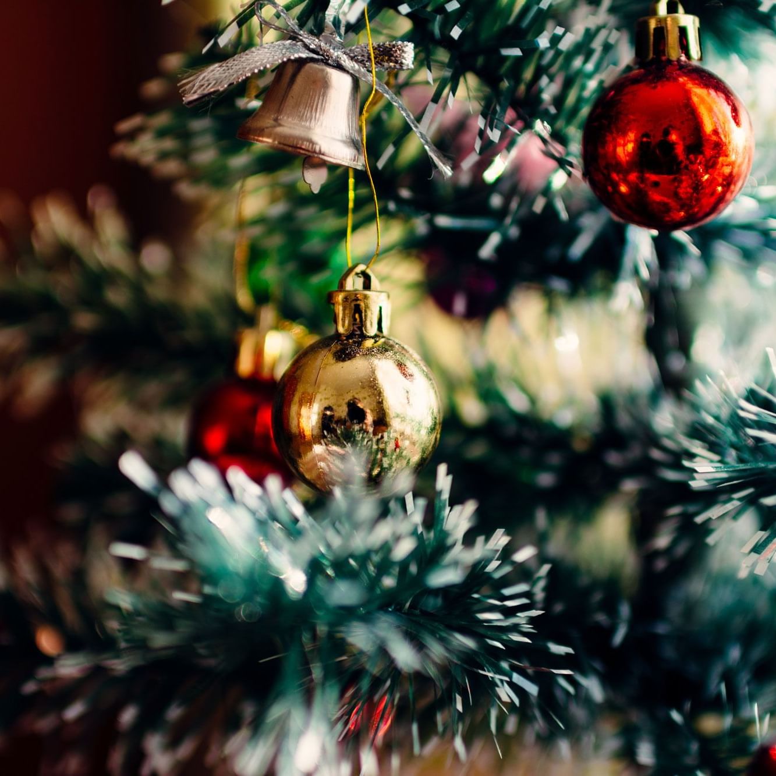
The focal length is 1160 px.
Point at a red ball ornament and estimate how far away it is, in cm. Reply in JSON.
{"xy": [241, 411], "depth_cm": 25.8}
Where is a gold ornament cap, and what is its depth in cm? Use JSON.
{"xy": [360, 304], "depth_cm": 20.7}
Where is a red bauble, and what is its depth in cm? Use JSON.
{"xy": [668, 146], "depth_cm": 19.8}
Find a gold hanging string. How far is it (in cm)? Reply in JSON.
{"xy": [366, 160], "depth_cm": 20.3}
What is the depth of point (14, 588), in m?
0.204
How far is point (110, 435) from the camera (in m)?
0.321
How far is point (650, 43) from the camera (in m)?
0.202
